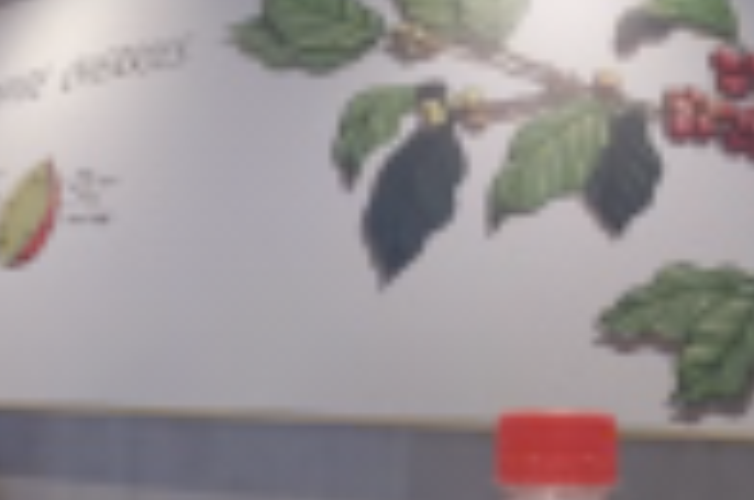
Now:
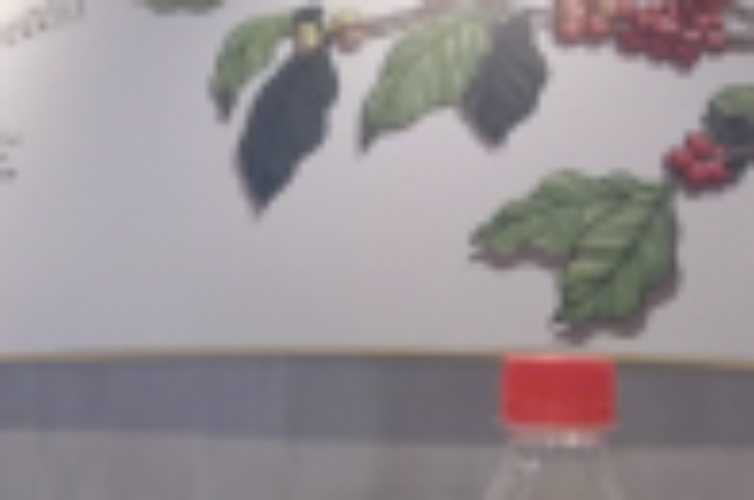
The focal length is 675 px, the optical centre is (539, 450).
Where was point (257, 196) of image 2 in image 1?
[385, 267]
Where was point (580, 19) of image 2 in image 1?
[689, 117]
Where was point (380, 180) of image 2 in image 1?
[508, 260]
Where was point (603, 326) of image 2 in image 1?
[713, 408]
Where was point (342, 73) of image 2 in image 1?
[469, 152]
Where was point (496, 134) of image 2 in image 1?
[617, 224]
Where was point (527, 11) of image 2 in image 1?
[639, 105]
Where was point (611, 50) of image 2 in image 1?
[716, 148]
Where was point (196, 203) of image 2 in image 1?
[319, 269]
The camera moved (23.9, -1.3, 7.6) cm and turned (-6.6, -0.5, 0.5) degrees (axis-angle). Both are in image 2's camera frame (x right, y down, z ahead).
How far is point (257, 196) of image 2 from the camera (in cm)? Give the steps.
In image 1: (385, 267)
Lens distortion: too large to triangulate
Depth by eye ≈ 112.8 cm
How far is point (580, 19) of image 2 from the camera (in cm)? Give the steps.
In image 1: (689, 117)
Lens distortion: too large to triangulate
Depth by eye ≈ 112.2 cm
